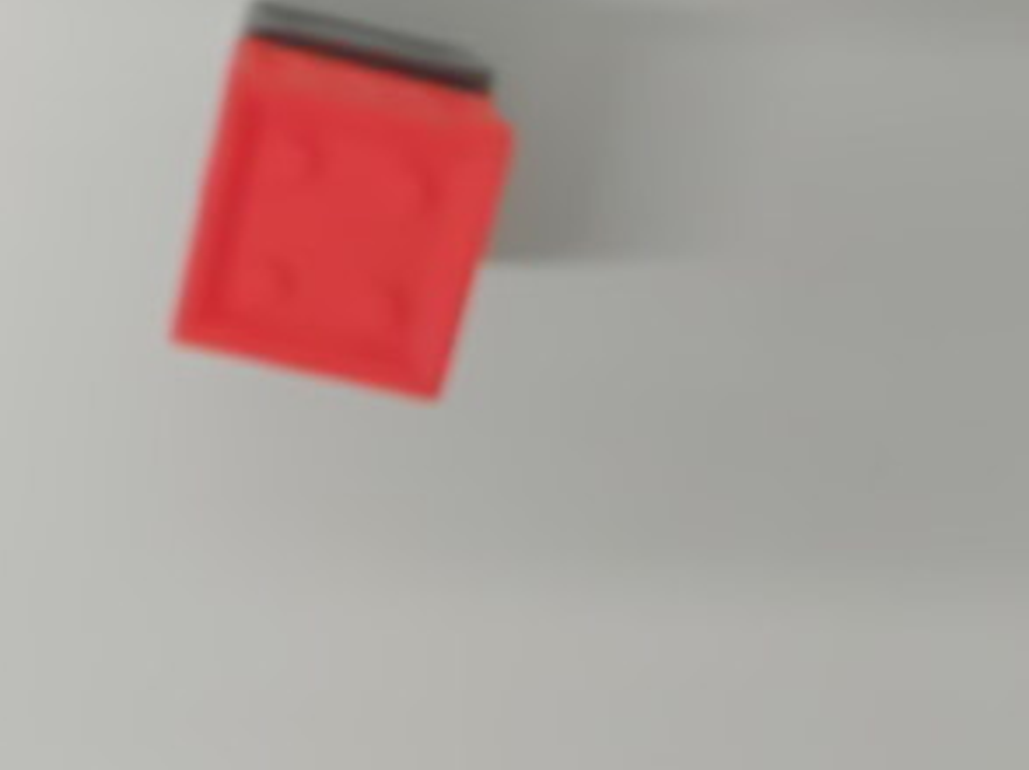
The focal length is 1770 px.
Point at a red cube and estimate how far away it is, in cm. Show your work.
Location: (344, 225)
Edges: (208, 167), (493, 238)
Apparent size = sqrt((493 - 208)**2 + (238 - 167)**2) = 294 px
Real size ~ 5.5 cm
Distance = focal length * real size / apparent size = 1770 * 5.5 / 294 = 33.1 cm
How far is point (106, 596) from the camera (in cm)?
46.3
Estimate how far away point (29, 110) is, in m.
0.428
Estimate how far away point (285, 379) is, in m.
0.448
